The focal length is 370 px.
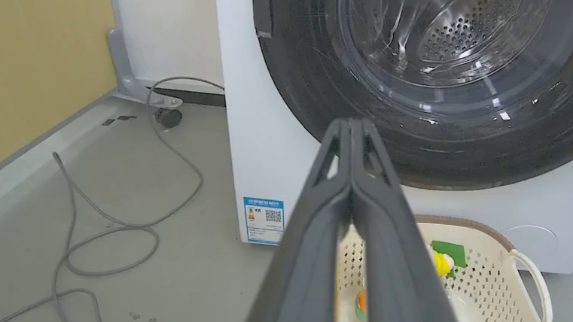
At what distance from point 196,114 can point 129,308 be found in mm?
636

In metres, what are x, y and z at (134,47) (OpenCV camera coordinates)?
(-0.461, -0.349, 1.192)

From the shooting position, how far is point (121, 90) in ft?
3.891

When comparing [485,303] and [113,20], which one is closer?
[485,303]

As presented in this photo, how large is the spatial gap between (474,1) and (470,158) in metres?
0.216

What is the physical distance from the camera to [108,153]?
3.469ft

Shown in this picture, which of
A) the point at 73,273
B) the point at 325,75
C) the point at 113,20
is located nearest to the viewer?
the point at 325,75

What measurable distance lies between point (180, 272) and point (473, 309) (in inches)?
20.35

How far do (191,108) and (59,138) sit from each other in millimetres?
343

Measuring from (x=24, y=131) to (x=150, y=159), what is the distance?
268 millimetres

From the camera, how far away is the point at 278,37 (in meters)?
0.448

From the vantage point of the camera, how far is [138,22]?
3.734 feet

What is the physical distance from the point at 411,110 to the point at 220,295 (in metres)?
0.452

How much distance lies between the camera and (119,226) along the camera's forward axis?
84.3cm

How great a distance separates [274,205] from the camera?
0.663 m

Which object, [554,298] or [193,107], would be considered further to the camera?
[193,107]

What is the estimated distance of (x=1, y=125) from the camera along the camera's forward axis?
34.77 inches

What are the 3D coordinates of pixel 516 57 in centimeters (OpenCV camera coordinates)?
(31.0, -13.8, 44.3)

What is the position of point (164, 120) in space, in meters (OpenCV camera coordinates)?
(-0.345, -0.119, 1.139)

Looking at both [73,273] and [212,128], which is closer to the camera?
[73,273]

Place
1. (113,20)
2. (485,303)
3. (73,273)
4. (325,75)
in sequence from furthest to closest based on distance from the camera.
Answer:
(113,20)
(73,273)
(485,303)
(325,75)

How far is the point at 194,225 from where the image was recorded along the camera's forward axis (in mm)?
832

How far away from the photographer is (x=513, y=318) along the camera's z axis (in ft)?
1.647
